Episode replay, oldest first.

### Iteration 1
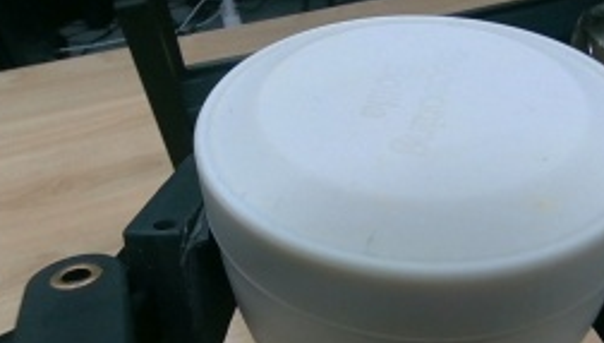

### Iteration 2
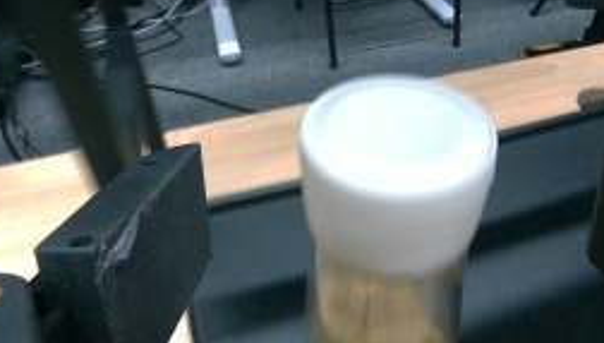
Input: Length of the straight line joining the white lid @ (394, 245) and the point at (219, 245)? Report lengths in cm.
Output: ~17.7 cm.
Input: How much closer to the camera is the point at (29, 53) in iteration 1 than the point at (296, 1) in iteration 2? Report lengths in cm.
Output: 50.7 cm.
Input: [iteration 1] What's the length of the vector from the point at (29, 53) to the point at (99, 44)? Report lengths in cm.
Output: ~45.5 cm.
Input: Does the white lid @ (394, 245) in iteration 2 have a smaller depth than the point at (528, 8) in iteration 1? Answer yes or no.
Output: Yes.
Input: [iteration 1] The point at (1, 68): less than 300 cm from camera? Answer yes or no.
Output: Yes.
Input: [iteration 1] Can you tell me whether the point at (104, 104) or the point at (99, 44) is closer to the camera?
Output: The point at (104, 104).
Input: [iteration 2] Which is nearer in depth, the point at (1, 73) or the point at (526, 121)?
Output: The point at (526, 121).
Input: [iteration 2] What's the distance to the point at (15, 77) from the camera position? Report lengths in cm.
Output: ~151.2 cm.
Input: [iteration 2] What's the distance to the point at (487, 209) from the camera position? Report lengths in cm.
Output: ~29.6 cm.
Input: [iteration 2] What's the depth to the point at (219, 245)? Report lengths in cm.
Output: ~29.9 cm.
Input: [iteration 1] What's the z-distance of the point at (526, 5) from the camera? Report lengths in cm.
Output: ~42.8 cm.
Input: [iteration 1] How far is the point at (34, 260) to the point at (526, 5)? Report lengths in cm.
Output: ~40.5 cm.
